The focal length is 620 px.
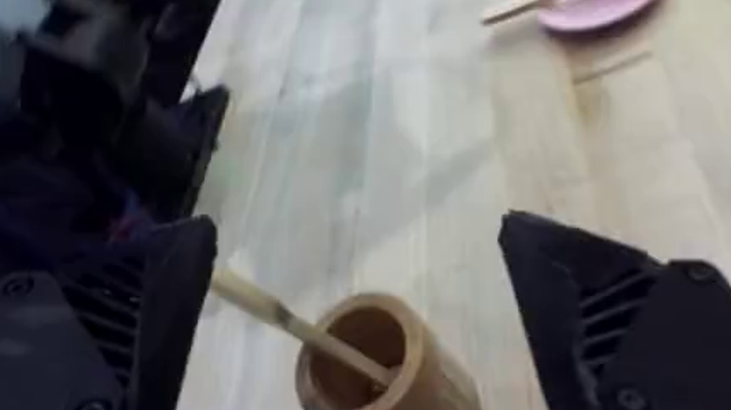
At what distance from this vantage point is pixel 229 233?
17.31 inches

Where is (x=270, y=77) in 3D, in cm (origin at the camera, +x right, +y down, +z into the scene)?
(-8.6, -11.5, 55.3)

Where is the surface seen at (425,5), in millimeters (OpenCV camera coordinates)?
(48, -162, 501)

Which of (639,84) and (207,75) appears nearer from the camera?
(639,84)

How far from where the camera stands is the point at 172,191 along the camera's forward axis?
1.595 feet

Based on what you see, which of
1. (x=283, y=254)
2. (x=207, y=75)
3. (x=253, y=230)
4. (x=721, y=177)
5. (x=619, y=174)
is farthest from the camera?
(x=207, y=75)

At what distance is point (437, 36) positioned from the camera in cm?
46.5

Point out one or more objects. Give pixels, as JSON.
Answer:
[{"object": "container", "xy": [387, 375]}, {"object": "fork", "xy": [297, 325]}]

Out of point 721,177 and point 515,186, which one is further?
point 515,186

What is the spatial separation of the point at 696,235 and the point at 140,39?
38.5cm

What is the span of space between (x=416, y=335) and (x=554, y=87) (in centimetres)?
19.9

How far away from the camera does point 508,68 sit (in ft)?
1.319

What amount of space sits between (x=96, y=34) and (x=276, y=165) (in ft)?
0.505

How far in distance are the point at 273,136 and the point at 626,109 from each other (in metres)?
0.263

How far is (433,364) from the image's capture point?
24.3 cm

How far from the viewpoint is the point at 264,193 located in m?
0.448

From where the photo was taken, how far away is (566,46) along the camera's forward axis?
38.8cm

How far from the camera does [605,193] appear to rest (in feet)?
1.009
